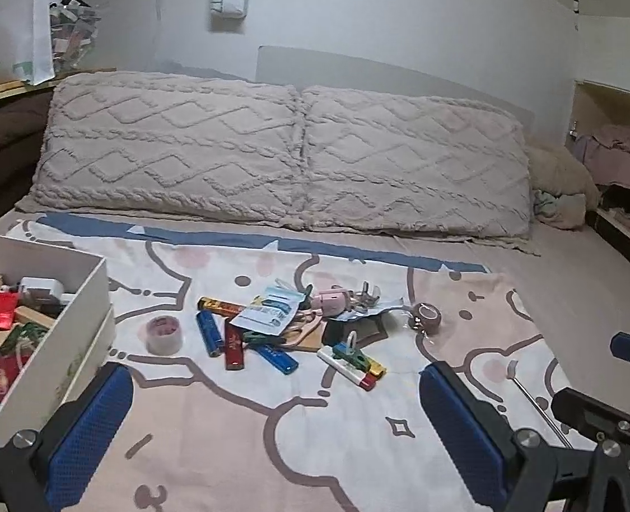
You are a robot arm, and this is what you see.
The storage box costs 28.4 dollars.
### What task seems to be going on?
It looks like small items on a bed are being sorted or put into a box.

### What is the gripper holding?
The gripper doesn't appear to be holding anything.

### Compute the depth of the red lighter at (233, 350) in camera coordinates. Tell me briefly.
Close to 38cm.

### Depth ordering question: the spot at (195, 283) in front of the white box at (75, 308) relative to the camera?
No

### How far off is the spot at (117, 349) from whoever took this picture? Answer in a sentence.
The camera is 36cm from the spot at (117, 349).

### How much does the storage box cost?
The storage box costs 28.4 dollars.

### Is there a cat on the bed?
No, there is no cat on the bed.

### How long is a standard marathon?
A standard marathon is about 42.2 kilometres long.

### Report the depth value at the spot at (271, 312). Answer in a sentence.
It's 43cm away.

